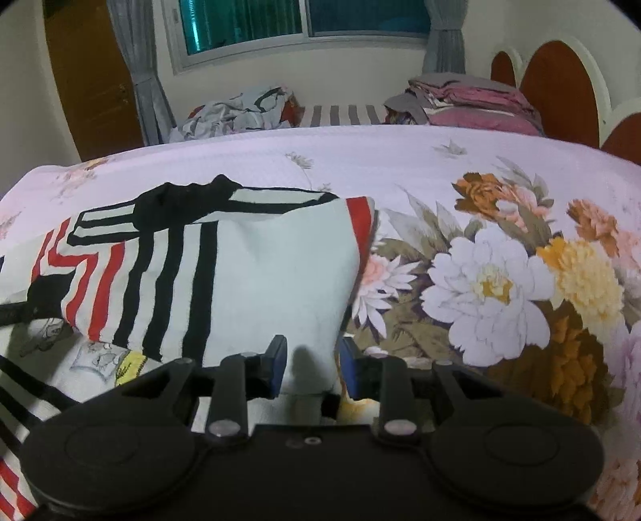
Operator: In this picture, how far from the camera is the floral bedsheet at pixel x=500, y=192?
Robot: 30.7 cm.
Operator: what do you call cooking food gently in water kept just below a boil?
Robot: simmering
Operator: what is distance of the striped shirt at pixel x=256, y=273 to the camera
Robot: 23.6 cm.
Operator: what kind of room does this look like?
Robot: it looks like a bedroom.
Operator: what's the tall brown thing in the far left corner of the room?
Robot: a door
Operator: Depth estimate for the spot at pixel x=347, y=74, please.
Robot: 149.1 cm.
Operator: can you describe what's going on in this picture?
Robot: a black gripper is reaching over a bed with striped clothing lying on it, and one piece looks folded. behind the bed there's a window with gray curtains, a brown door, and more fabric piled up in the background.
